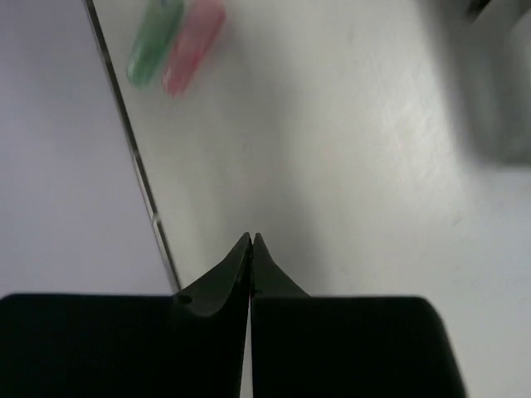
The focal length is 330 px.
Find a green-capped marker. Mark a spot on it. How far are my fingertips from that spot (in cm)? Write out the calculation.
Where the fingertips would meet: pixel (251, 240), depth ≈ 14.9 cm
Green-capped marker: pixel (163, 16), depth ≈ 26.9 cm
Forward = object depth − fingertip depth = 26.9 − 14.9 = 12.0 cm
Right of the fingertips ≈ -8.0 cm
Down from the fingertips ≈ -17.4 cm
Distance = √(forward² + right² + down²) = √(12.0² + (-8.0)² + (-17.4)²) = 22.6 cm
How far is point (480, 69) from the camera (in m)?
0.227
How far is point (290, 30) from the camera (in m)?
0.256
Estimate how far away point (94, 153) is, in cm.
31.8
